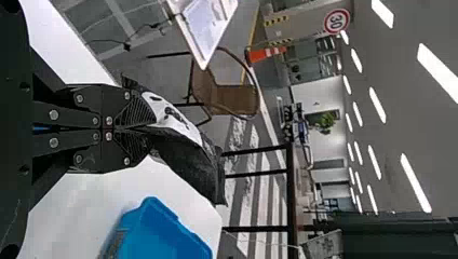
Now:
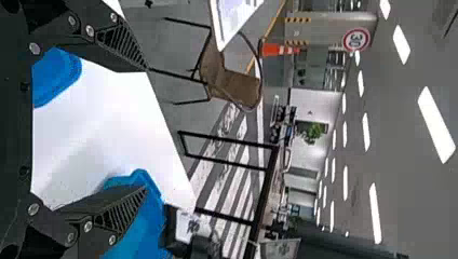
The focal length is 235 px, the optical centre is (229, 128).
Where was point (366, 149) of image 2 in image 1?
[384, 122]
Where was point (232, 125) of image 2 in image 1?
[243, 137]
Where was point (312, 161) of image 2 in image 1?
[334, 150]
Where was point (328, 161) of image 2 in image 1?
[350, 145]
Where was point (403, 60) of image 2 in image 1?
[389, 25]
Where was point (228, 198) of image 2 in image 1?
[260, 209]
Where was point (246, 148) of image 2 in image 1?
[264, 154]
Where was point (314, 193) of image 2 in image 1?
[347, 182]
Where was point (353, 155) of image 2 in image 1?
[373, 132]
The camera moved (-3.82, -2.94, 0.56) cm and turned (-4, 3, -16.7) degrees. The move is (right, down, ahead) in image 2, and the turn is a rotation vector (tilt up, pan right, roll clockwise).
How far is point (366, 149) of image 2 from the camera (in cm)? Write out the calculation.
In image 1: (384, 122)
Lens distortion: small
Without the rotation = (384, 122) rotated by (4, -3, 16.7) degrees = (364, 148)
Parallax in x = 364 − 366 = -2 px, too small to triangulate
Depth by eye ≈ 590.7 cm
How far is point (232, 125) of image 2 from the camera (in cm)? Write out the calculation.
In image 1: (243, 137)
Lens distortion: small
Without the rotation = (243, 137) rotated by (4, -3, 16.7) degrees = (230, 123)
Parallax in x = 230 − 232 = -2 px, too small to triangulate
Depth by eye ≈ 383.2 cm
